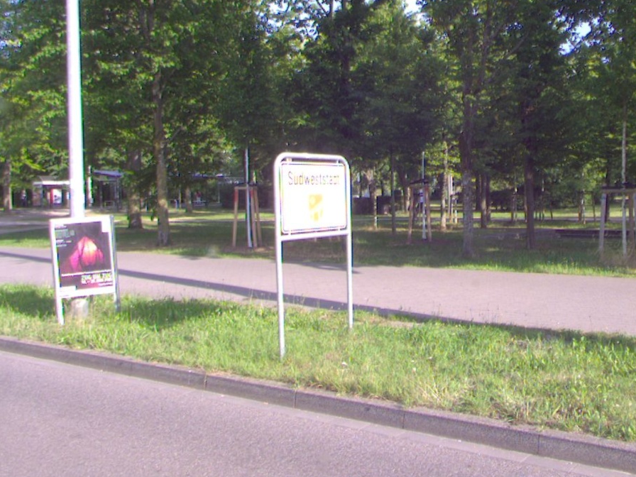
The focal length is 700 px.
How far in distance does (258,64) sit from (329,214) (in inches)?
423

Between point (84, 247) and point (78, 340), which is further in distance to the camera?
point (84, 247)

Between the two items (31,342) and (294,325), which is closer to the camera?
(294,325)

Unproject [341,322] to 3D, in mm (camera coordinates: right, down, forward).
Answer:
(270, 857, 7477)

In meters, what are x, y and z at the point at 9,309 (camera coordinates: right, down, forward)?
(-3.89, 0.86, 9.76)

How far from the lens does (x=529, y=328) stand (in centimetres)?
673

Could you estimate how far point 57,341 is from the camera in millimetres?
7809

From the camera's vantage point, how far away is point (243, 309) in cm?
818

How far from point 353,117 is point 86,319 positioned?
6.94 m

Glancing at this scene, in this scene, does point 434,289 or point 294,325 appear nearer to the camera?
point 294,325

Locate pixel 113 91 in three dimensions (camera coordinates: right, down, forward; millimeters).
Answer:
(-5325, -3761, 19492)

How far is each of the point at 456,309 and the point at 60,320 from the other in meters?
4.57

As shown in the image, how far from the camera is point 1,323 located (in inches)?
357

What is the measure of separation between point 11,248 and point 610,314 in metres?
16.0

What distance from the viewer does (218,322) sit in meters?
7.76

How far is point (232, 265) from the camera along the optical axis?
527 inches

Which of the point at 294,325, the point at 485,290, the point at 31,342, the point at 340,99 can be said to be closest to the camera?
the point at 294,325

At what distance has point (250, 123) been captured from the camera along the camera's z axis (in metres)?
16.7

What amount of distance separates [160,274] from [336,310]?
4.97 m

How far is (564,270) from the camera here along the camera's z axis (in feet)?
34.2

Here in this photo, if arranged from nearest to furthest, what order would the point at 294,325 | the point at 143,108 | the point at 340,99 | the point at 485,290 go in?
the point at 294,325, the point at 485,290, the point at 340,99, the point at 143,108

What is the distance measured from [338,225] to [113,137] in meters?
13.7

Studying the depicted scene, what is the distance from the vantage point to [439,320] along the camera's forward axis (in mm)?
7290
